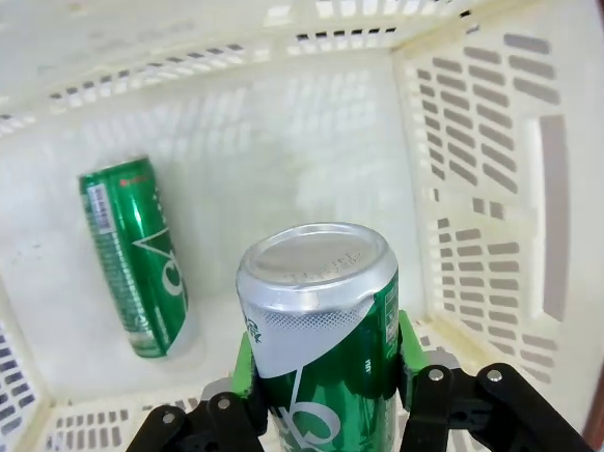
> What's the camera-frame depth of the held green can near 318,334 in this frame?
9.9 cm
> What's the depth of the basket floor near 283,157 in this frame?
27.2 cm
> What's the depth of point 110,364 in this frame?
27.5 cm
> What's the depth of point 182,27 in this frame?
13.8 cm
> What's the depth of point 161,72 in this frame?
21.2 cm
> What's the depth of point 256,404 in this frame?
10.5 cm
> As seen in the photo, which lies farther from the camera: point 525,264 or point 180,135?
point 180,135
